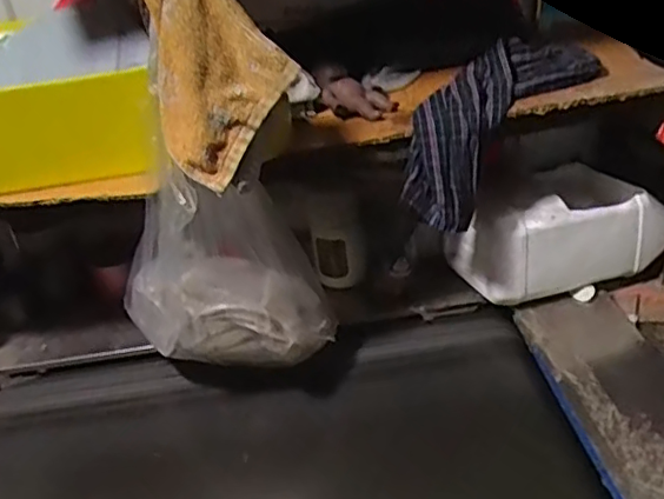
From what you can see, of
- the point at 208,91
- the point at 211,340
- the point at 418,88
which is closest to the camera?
the point at 208,91

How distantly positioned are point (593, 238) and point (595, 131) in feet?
0.781

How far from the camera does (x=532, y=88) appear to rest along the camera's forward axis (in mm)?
830

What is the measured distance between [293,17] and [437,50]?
0.698ft

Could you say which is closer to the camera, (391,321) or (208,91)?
(208,91)

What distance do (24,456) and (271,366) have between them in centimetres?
31.0

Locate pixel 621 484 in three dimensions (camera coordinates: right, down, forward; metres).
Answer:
(0.270, 0.220, 0.653)

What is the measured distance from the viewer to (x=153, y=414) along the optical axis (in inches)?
33.93

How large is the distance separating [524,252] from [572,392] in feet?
0.612

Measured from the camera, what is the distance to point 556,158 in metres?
1.077

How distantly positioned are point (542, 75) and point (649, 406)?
403 mm

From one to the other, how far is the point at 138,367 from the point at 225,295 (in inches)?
9.34

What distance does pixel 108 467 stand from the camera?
0.837 meters

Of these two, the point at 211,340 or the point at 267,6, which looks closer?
the point at 211,340

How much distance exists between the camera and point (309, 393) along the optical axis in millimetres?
838

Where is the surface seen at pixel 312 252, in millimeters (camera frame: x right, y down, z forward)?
(-29, 4, 1030)

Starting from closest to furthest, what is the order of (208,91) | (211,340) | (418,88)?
(208,91)
(211,340)
(418,88)

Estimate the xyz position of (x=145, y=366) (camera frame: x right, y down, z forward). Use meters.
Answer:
(-0.244, 0.153, 0.911)

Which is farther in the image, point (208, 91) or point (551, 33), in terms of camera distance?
point (551, 33)

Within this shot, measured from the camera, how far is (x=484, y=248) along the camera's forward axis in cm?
91.1

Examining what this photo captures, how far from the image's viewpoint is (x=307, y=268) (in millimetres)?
823

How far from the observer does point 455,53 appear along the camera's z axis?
1009mm

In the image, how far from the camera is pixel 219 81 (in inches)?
25.24
